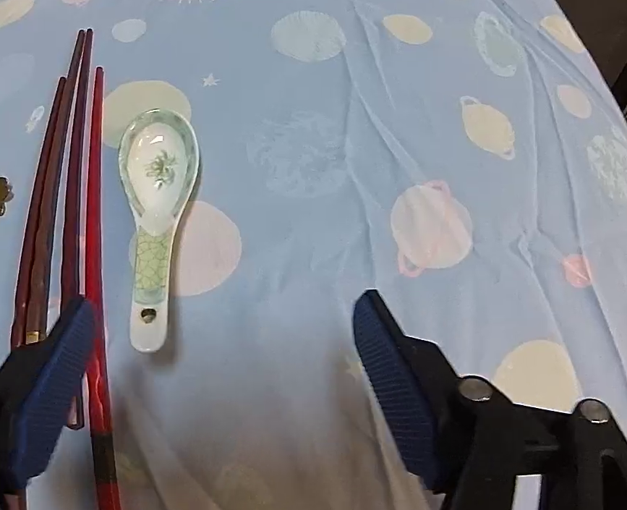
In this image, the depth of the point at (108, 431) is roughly 15 centimeters.
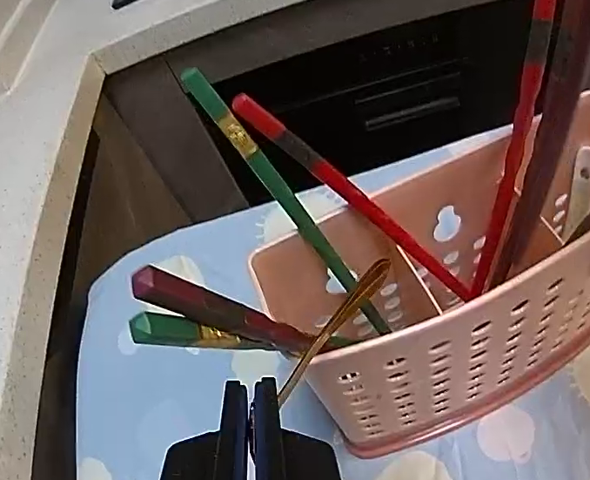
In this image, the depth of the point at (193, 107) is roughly 72 centimeters.
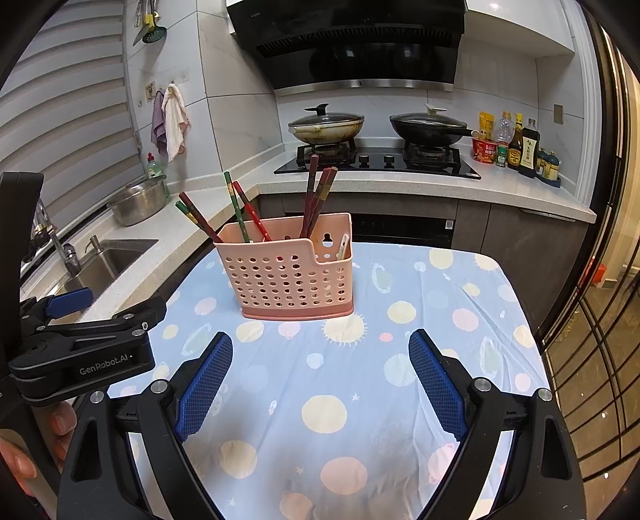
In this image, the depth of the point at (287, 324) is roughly 38 centimeters.
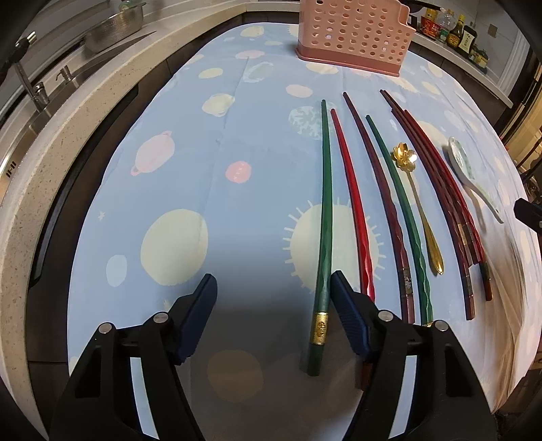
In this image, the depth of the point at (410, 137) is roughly 17 centimeters.
